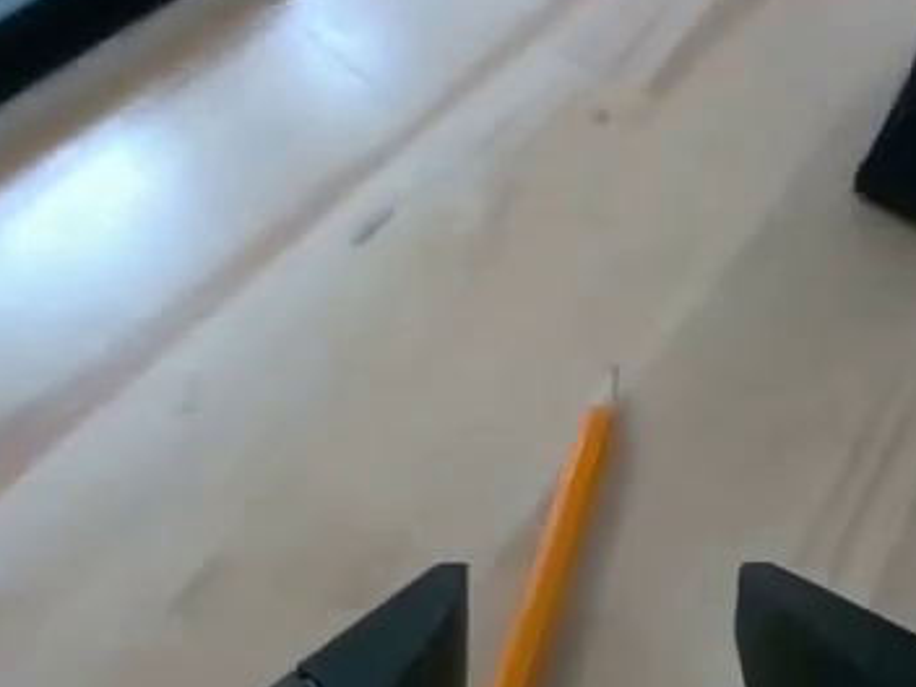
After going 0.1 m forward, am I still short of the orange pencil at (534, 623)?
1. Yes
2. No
2.
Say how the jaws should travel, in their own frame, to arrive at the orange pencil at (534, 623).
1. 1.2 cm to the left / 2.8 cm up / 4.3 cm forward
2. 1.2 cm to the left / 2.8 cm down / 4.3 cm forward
2.
